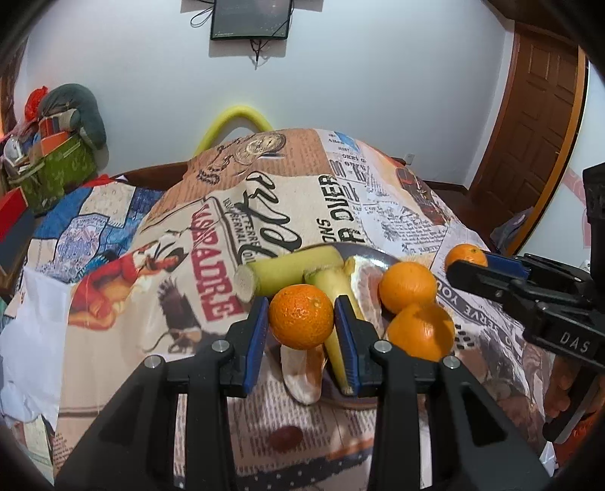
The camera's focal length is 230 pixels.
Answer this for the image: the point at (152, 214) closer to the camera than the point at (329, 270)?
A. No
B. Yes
A.
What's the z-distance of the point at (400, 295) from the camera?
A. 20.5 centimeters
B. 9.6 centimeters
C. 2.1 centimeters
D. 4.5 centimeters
A.
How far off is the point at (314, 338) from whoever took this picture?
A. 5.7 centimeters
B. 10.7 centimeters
B.
